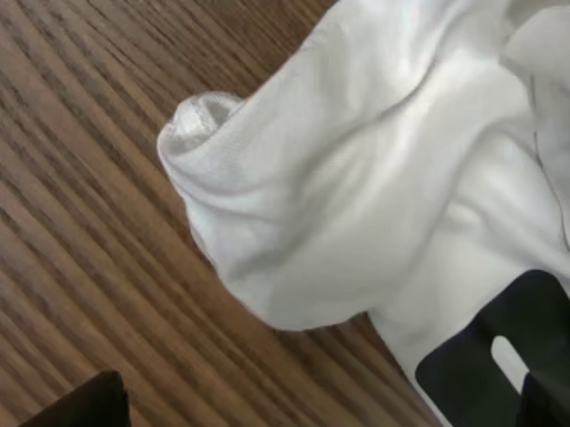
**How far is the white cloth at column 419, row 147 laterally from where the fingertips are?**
It comes to 2.3 cm right.

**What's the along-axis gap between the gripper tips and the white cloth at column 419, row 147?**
Roughly 5.6 cm ahead of the tips.

